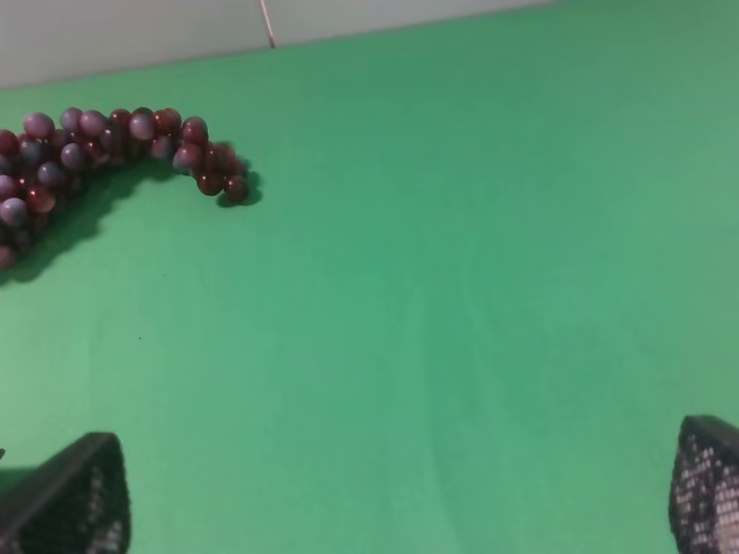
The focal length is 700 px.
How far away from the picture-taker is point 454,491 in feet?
1.198

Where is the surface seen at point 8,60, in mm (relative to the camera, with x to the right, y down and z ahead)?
(-326, -196, 637)

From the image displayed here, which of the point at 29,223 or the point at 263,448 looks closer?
the point at 263,448

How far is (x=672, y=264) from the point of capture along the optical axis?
44.3 cm

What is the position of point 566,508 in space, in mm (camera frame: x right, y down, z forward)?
(97, 115, 354)

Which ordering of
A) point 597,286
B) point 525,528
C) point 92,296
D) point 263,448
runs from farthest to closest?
point 92,296 > point 597,286 > point 263,448 > point 525,528

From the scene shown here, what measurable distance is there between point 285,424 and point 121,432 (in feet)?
0.314

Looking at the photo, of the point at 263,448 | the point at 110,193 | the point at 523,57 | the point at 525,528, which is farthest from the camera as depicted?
the point at 523,57

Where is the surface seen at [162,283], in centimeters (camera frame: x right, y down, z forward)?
(-14.2, 0.3, 47.8)

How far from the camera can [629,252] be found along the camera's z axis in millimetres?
452

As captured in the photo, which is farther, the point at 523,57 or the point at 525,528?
the point at 523,57

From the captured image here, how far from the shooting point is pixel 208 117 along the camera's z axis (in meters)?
0.591

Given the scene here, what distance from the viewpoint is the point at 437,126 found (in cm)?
55.2

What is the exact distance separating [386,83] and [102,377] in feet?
1.079

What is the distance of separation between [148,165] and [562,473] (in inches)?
15.12

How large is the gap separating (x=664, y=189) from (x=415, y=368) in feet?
0.721

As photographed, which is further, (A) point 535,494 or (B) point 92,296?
(B) point 92,296

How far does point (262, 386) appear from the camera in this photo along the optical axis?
41.8 cm

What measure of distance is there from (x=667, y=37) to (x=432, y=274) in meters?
0.319

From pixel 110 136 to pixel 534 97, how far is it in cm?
32.5

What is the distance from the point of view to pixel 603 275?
0.443m

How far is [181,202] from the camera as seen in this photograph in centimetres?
52.7

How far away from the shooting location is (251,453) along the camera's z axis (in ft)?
1.284
